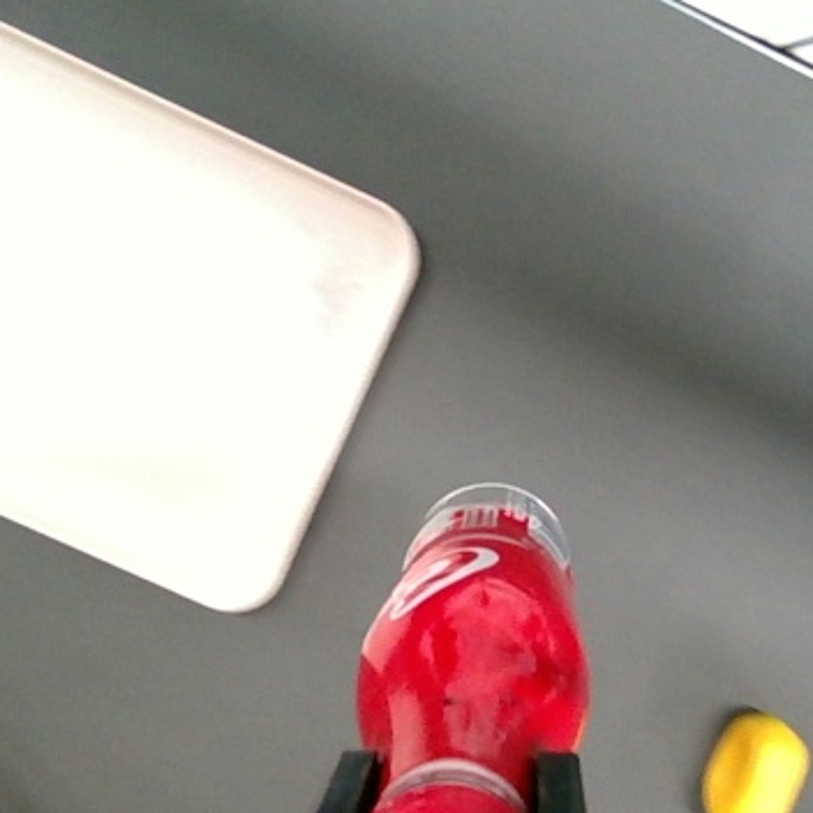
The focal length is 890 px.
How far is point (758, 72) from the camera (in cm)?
53.2
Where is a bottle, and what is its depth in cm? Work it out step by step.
Pixel: (465, 705)
Opposite edges: (364, 744), (574, 749)
Size in pixels = sqrt((574 - 364)**2 + (749 - 744)**2) = 210 px
Actual size ~ 3.7 cm
Depth = focal length * actual size / size in pixels = 890 * 3.7 / 210 = 15.7 cm
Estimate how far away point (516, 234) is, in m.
0.540
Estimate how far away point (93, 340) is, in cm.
54.0
